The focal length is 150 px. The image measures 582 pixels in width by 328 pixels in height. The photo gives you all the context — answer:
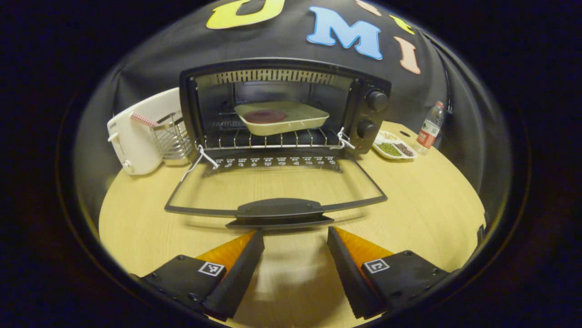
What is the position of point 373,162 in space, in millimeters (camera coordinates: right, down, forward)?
(189, -11, 298)

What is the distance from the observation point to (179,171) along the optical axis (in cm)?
24.6

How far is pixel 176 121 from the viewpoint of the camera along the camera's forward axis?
0.194 meters

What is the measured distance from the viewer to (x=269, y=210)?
144mm

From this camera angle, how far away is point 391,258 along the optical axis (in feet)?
0.199

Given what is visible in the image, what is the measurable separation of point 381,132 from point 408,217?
346 mm

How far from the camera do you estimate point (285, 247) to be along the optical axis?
0.147m

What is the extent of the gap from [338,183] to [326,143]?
0.084 meters

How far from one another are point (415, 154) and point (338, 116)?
0.970 ft

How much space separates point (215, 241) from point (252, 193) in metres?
0.098

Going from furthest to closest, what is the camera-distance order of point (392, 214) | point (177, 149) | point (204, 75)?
point (177, 149) → point (392, 214) → point (204, 75)

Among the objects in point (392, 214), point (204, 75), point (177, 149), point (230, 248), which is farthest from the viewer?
point (177, 149)

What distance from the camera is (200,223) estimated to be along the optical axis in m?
0.158

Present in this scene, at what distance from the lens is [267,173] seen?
0.821 feet

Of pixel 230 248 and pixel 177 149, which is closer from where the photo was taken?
pixel 230 248

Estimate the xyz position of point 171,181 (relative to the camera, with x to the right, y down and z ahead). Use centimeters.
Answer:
(-24.4, 3.6, 21.9)

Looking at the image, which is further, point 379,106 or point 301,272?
point 379,106

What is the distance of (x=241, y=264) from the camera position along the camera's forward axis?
0.251ft

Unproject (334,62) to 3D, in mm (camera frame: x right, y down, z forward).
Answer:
(167, -460, 410)

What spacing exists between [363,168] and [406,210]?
13.4 centimetres

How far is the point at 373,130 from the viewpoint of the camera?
231mm

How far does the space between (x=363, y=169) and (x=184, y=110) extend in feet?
1.124

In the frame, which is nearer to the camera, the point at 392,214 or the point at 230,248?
the point at 230,248
